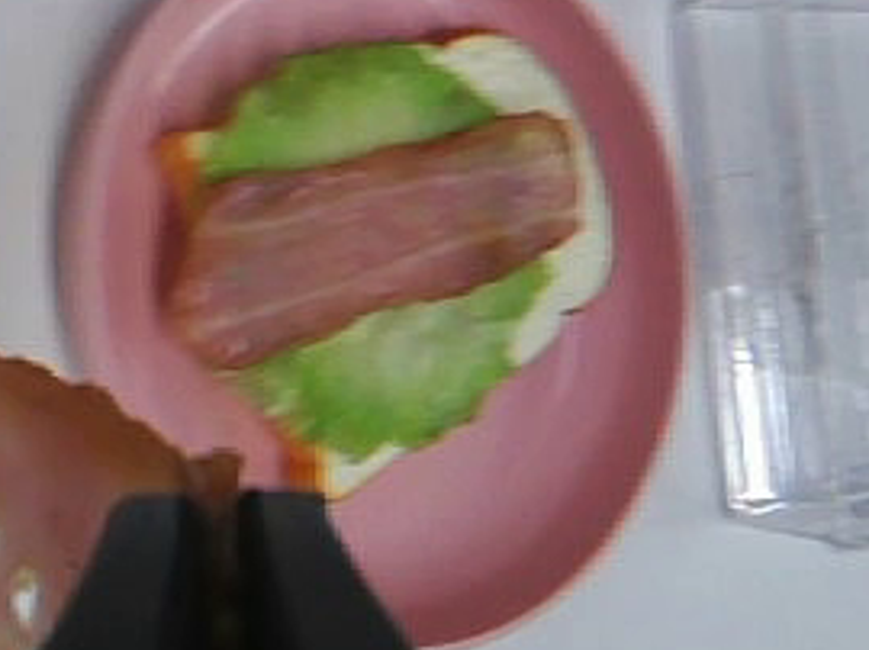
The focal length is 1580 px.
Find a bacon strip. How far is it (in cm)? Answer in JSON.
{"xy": [294, 252], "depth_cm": 41.8}
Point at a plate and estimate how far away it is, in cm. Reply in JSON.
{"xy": [465, 535], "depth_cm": 46.3}
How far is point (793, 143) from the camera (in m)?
0.563
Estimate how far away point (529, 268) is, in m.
0.458
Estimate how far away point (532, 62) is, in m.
0.480
